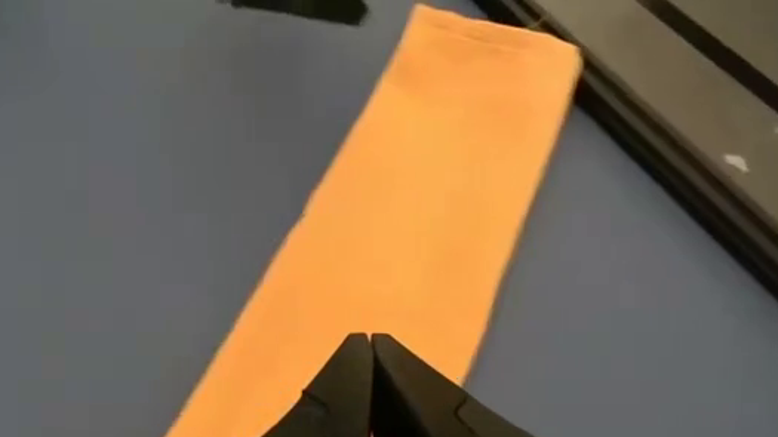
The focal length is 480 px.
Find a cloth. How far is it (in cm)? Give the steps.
Position in the image: (393, 257)
Edges: (304, 212), (487, 318)
Size in the image = √((487 − 304)² + (318 − 212)²) = 211 px
Physical size ≈ 12.1 cm
Distance from the camera = focal length × physical size ÷ size in the image = 480 × 12.1 ÷ 211 = 27.5 cm
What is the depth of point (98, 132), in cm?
32.4
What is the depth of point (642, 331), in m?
0.259
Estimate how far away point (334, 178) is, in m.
0.295
